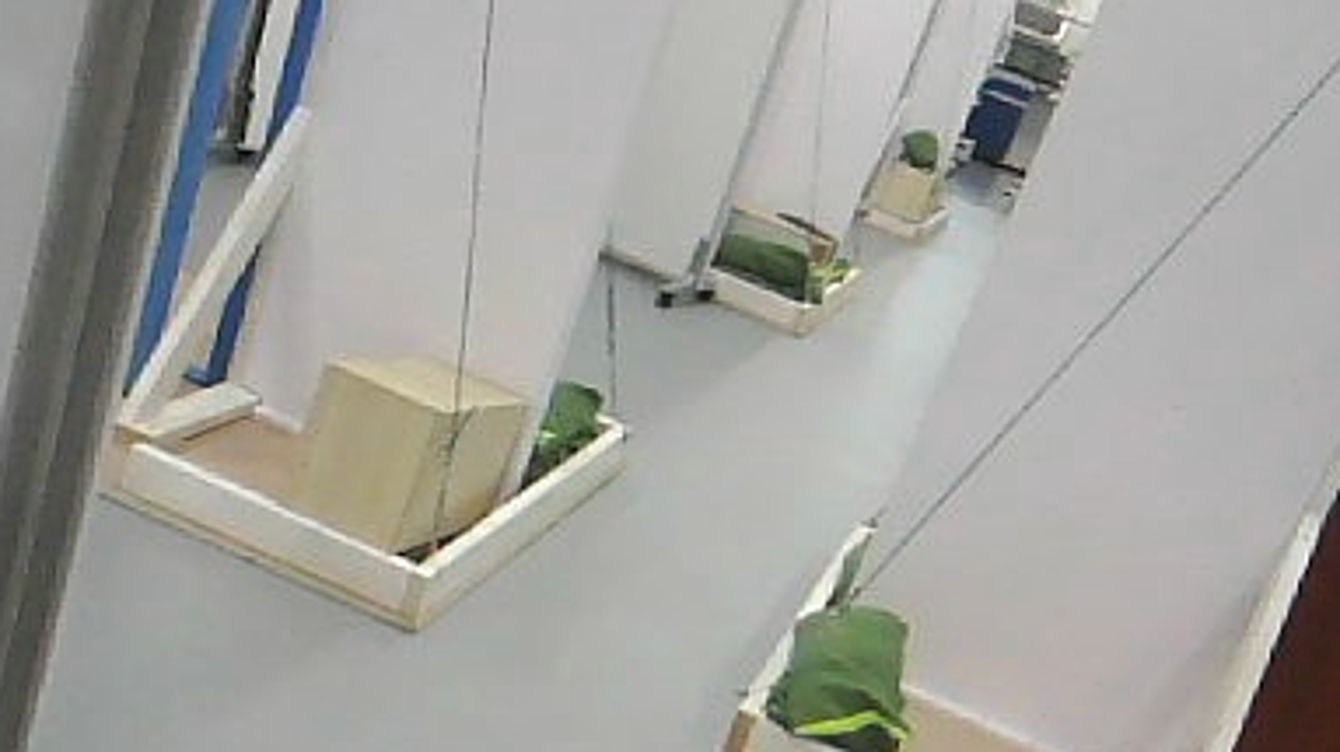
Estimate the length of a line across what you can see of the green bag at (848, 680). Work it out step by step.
Real span ≈ 18.3 cm
Edge pixels: (778, 680), (900, 680)
Span in pixels = 900 - 778 = 122 px
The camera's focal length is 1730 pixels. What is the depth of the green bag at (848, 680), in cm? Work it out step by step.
Distance = focal length × real span / span in pixels = 1730 × 18.3 / 122 = 259.5 cm
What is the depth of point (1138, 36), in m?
2.516
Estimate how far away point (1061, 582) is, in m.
2.791
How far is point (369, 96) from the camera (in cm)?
286.5
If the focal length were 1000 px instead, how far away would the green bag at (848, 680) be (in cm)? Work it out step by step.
Distance = focal length × real span / span in pixels = 1000 × 18.3 / 122 = 150.0 cm
